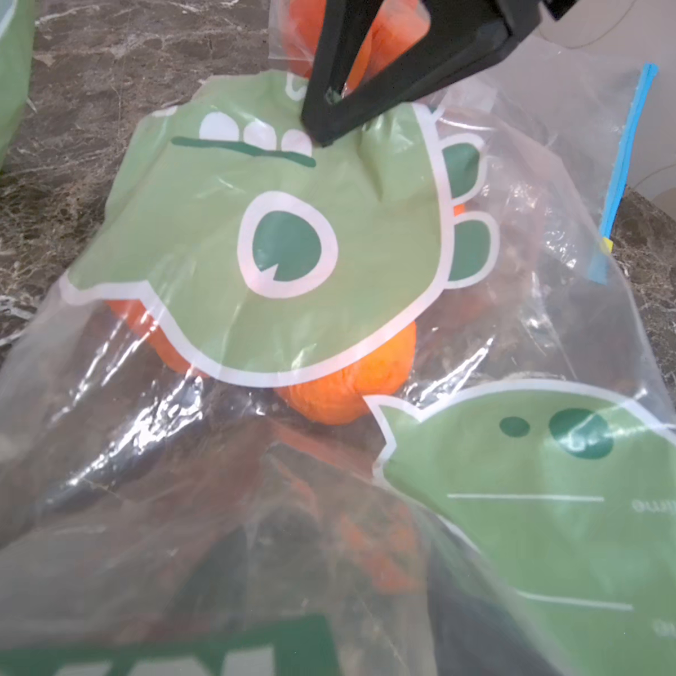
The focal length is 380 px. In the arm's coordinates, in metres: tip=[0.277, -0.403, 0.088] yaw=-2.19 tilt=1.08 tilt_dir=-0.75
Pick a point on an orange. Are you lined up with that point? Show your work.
Orange: at (327, 400)
Going straight down, the gripper lands at: (290, 573)
Offset right in the image ≈ 0.004 m
Offset up in the image ≈ 0.051 m
Image right, in the arm's axes = (cos(yaw), sin(yaw)) = (cos(-2.19), sin(-2.19)) = (-0.580, -0.814)
Image up, in the arm's axes = (-sin(yaw), cos(yaw)) = (0.814, -0.580)
Move = offset right × image right + offset up × image up = 0.004 × (-0.580, -0.814) + 0.051 × (0.814, -0.580) = (0.039, -0.033) m
New position = tip + move = (0.277, -0.403) + (0.039, -0.033) = (0.316, -0.436) m
Length of the move = √(0.039² + (-0.033)²) = 0.051 m
Lined up (within 0.02 m)? 0.051 ≥ 0.02, so no
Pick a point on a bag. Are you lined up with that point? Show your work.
Bag: at (394, 343)
Going straight down, the gripper lands at: (290, 573)
Offset right in the image ≈ 0.028 m
Offset up in the image ≈ 0.068 m
Image right, in the arm's axes = (cos(yaw), sin(yaw)) = (cos(-2.19), sin(-2.19)) = (-0.580, -0.814)
Image up, in the arm's axes = (-sin(yaw), cos(yaw)) = (0.814, -0.580)
Move = offset right × image right + offset up × image up = 0.028 × (-0.580, -0.814) + 0.068 × (0.814, -0.580) = (0.039, -0.062) m
New position = tip + move = (0.277, -0.403) + (0.039, -0.062) = (0.316, -0.465) m
Length of the move = √(0.039² + (-0.062)²) = 0.073 m
Lined up (within 0.02 m)? 0.073 ≥ 0.02, so no
